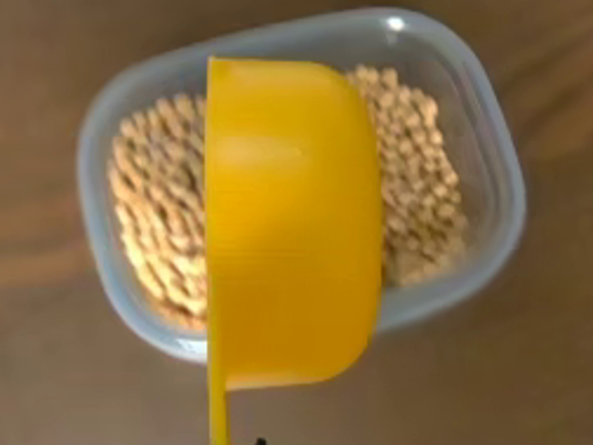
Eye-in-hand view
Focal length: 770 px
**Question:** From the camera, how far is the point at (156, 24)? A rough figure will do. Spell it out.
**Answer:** Thirty-eight centimetres.

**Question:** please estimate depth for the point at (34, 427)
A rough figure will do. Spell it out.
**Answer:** Thirty-two centimetres.

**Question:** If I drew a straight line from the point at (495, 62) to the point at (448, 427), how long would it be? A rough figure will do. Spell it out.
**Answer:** Eighteen centimetres.

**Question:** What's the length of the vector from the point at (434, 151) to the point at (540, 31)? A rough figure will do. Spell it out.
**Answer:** Eleven centimetres.

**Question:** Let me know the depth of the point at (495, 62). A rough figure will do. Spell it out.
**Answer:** Thirty-nine centimetres.

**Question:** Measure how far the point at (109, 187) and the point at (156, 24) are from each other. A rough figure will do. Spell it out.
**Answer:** Twelve centimetres.

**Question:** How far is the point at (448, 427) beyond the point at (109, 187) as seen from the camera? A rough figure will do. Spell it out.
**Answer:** Five centimetres.

